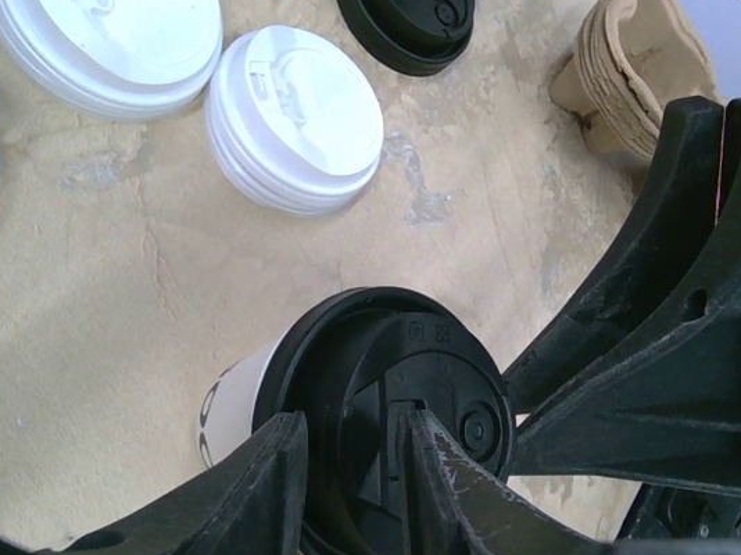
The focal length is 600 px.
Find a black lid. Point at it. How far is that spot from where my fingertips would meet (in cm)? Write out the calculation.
Where the fingertips would meet: at (355, 424), depth ≈ 14.8 cm
Black lid: at (408, 20), depth ≈ 31.9 cm
Ahead = object depth - fingertip depth = 31.9 - 14.8 = 17.1 cm
Right of the fingertips ≈ 2.0 cm
Down from the fingertips ≈ -18.8 cm
Straight-line distance = sqrt(ahead^2 + right^2 + down^2) = sqrt(17.1^2 + 2.0^2 + (-18.8)^2) = 25.5 cm
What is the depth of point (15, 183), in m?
0.231
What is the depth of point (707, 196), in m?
0.179
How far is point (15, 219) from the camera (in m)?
0.229
